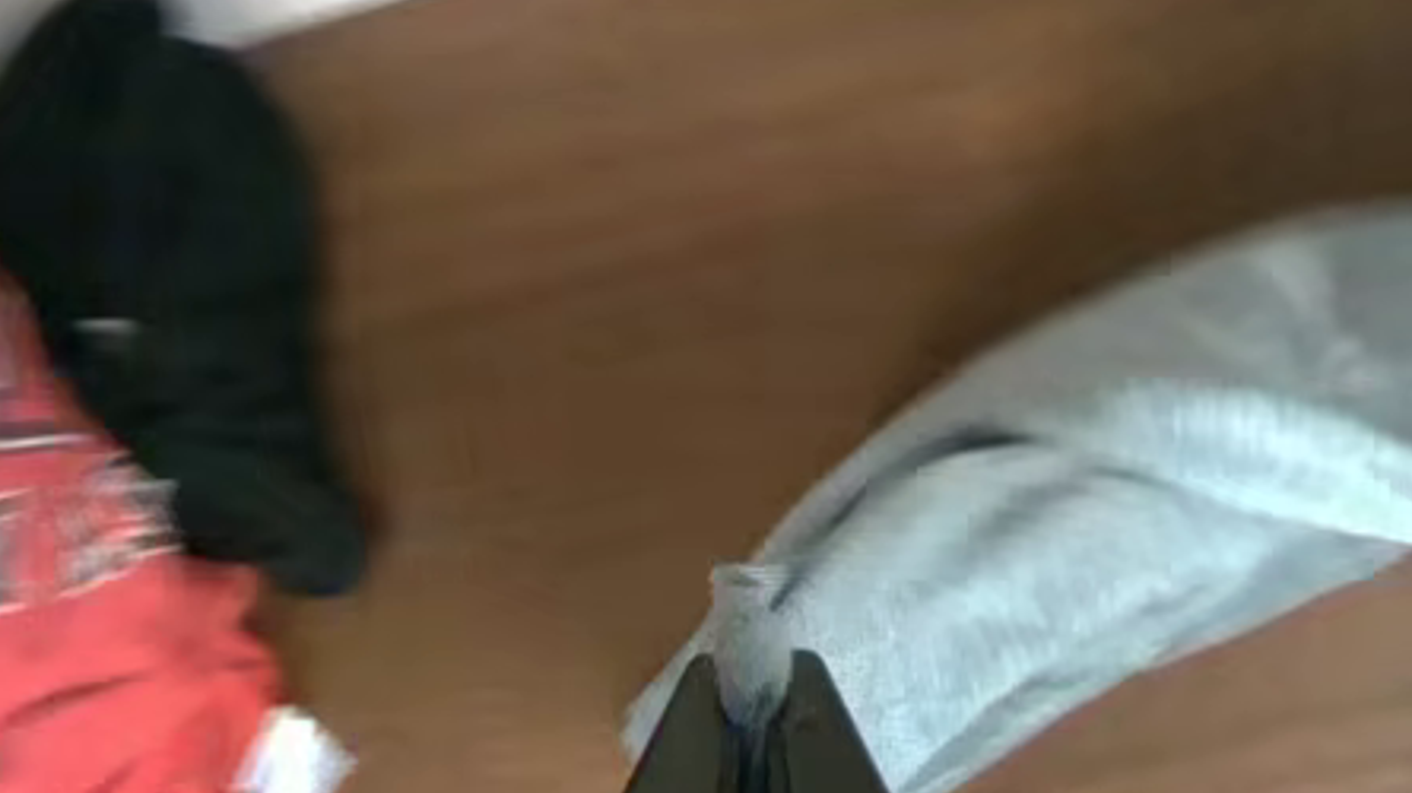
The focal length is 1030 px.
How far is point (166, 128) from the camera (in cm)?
40.9
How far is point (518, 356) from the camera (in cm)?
41.9
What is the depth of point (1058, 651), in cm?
35.2
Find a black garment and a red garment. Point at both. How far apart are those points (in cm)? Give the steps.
Black garment: at (125, 182), depth ≈ 40.2 cm
Red garment: at (14, 693), depth ≈ 34.6 cm
Offset across the image ≈ 18.2 cm
Depth offset = 40.2 − 34.6 = 5.6 cm
Straight-line distance = √(offset across the image² + depth offset²) = √(18.2² + 5.6²) = 19.0 cm
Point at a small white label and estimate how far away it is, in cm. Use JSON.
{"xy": [296, 766], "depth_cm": 39.1}
